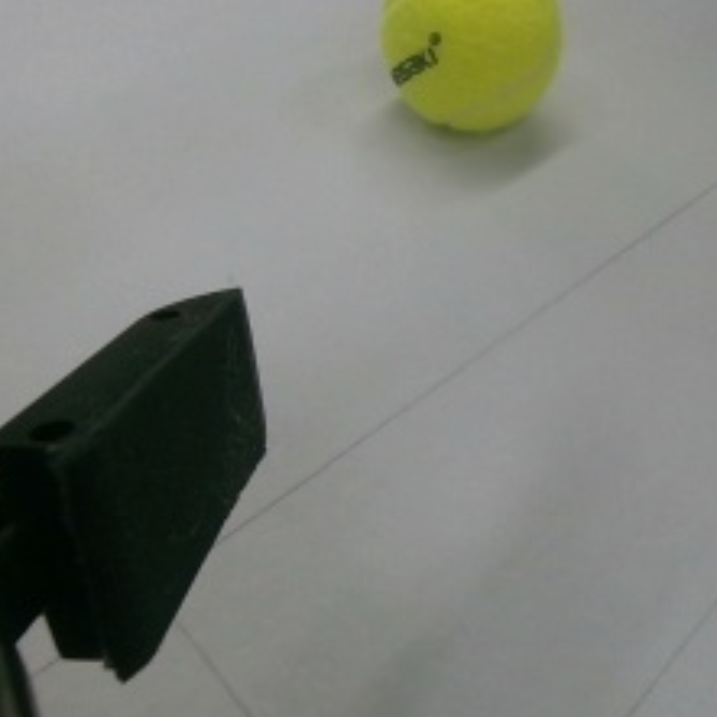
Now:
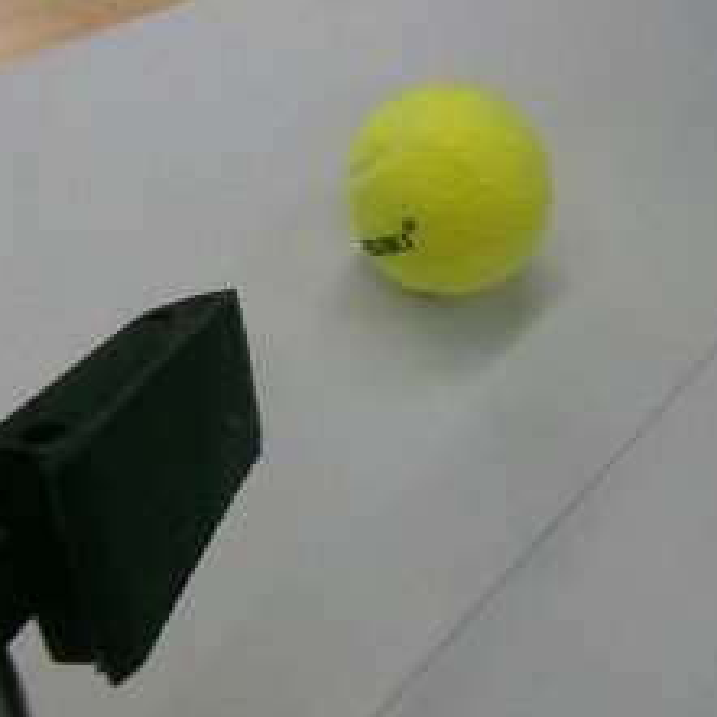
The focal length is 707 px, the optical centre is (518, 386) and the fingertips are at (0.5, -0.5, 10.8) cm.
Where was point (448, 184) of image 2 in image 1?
[470, 0]
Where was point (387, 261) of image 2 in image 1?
[412, 85]
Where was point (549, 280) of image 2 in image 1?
[558, 131]
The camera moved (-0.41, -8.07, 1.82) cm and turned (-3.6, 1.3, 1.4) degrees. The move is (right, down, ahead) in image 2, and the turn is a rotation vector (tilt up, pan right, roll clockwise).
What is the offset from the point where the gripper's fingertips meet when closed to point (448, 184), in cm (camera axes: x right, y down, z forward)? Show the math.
Same point in image 1: (470, 0)
Lens distortion: small
With the camera's turn undone = (470, 0) rotated by (3.6, -1.3, -1.4) degrees = (441, -59)
Disparity in y = -59 − 184 = -243 px
Pixels from centre = -59 − 386 = -445 px
Depth = (focal length × move down − pixels from centre × move ahead) / disparity = (707 × (-8.07) − (-445) × 1.82) / (-243) = (-5705.49 − (-809.9)) / (-243) = -4895.59 / (-243) = 20.1 cm
Right of the camera = (x − centre x) × depth / focal length = (448 − 518) × 20.1 / 707 = -2.0 cm
Down from the camera = (y − centre y) × depth / focal length = (184 − 386) × 20.1 / 707 = -5.7 cm
Offset = (right, down, depth) − fingertips = (-2.0, -5.7, 20.1) − (0.5, -0.5, 10.8) = (-2.5, -5.2, 9.3) cm
Would the fingertips close on that exact spot? no
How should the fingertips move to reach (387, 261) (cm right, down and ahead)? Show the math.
Same point in image 1: (412, 85)
Lens distortion: small
With the camera's turn undone = (412, 85) rotated by (3.6, -1.3, -1.4) degrees = (384, 33)
Disparity in y = 33 − 261 = -228 px
Pixels from centre = 33 − 386 = -353 px
Depth = (focal length × move down − pixels from centre × move ahead) / disparity = (707 × (-8.07) − (-353) × 1.82) / (-228) = (-5705.49 − (-642.46)) / (-228) = -5063.03 / (-228) = 22.2 cm
Right of the camera = (x − centre x) × depth / focal length = (387 − 518) × 22.2 / 707 = -4.1 cm
Down from the camera = (y − centre y) × depth / focal length = (261 − 386) × 22.2 / 707 = -3.9 cm
Offset = (right, down, depth) − fingertips = (-4.1, -3.9, 22.2) − (0.5, -0.5, 10.8) = (-4.6, -3.4, 11.4) cm
Would the fingertips close on that exact spot? no
